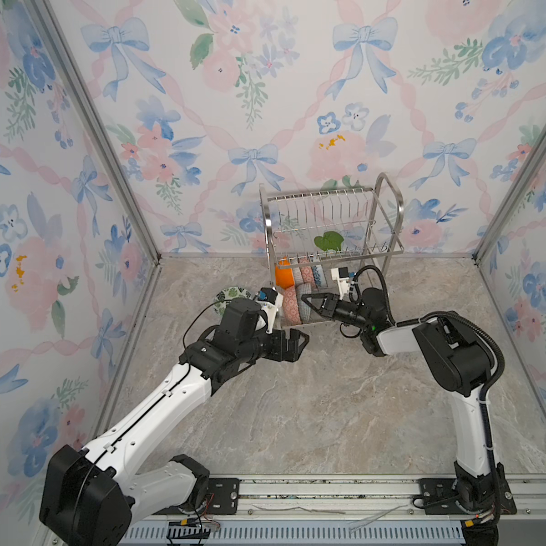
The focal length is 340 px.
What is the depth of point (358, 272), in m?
0.896
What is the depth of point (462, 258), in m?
1.241
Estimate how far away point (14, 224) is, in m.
0.634
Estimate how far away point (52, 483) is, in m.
0.408
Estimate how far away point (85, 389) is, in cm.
86.5
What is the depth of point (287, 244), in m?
1.243
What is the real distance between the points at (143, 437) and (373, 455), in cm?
57.0
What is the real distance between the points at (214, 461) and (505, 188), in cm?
113.9
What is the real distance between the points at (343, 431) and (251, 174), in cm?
76.8
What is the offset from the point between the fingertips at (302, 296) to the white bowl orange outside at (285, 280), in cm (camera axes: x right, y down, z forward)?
-5.0, -4.9, 7.5
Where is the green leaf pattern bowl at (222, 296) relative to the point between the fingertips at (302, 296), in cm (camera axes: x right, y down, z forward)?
-24.9, 0.2, 12.6
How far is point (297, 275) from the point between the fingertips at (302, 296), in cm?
9.5
